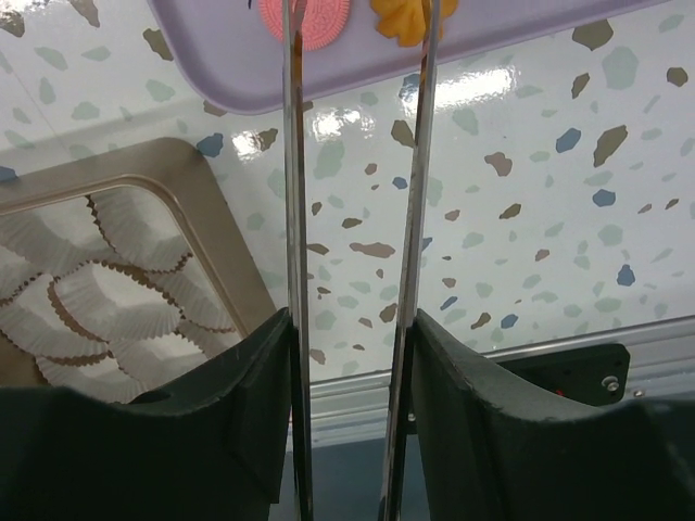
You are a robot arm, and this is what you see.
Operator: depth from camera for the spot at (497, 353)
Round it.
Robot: 36 centimetres
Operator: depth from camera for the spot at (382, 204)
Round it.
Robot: 28 centimetres
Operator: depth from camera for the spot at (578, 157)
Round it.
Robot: 26 centimetres
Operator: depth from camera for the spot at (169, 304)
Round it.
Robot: 29 centimetres
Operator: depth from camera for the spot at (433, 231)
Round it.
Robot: 29 centimetres
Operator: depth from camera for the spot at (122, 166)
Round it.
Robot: 22 centimetres
